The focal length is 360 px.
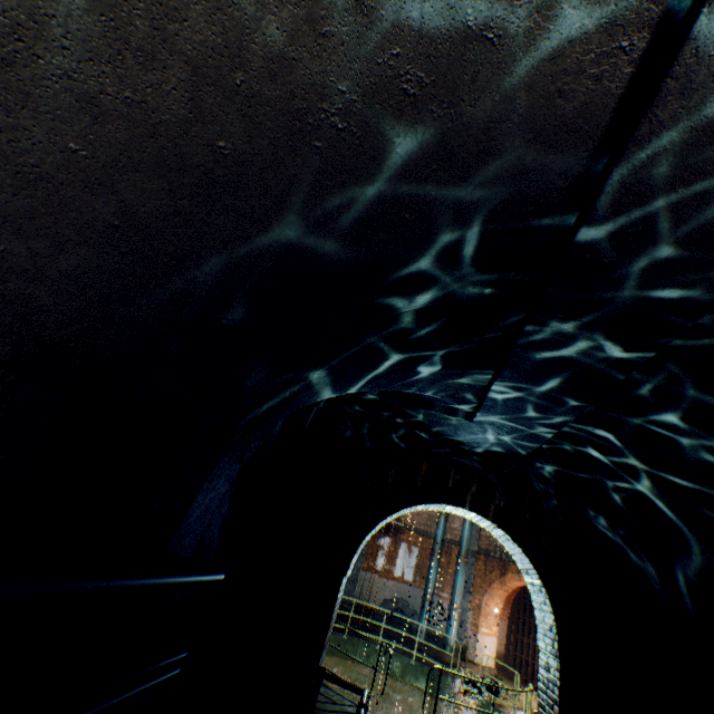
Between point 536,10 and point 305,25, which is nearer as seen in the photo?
point 305,25

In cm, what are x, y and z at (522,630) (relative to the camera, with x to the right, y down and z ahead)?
(869, 1437, 1873)

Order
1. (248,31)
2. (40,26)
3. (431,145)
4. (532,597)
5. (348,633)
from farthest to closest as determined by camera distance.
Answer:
(348,633)
(532,597)
(431,145)
(248,31)
(40,26)

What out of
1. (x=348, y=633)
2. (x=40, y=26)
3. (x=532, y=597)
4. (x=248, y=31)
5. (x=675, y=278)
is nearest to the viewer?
(x=40, y=26)

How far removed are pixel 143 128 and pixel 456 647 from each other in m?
21.1

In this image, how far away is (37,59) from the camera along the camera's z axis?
806 millimetres

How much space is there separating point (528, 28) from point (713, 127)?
76 cm

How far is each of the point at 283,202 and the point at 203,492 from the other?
1.86 metres

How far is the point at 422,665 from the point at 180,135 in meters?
18.1

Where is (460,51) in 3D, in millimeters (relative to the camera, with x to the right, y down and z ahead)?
(352, -1042, 1219)

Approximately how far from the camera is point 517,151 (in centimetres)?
155

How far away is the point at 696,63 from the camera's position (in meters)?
1.16

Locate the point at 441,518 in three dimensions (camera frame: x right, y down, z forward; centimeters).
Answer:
(446, 853, 1889)

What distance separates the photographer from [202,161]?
3.82ft

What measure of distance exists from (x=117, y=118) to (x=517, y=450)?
15.5ft

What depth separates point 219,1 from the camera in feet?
3.01

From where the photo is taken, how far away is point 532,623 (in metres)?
17.3

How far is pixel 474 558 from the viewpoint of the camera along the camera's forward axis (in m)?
17.7

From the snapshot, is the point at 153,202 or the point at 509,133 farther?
the point at 509,133

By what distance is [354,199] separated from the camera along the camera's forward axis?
1.58 meters

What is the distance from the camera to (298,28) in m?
1.04

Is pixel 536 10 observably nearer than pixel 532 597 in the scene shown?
Yes

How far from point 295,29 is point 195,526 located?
8.44 ft
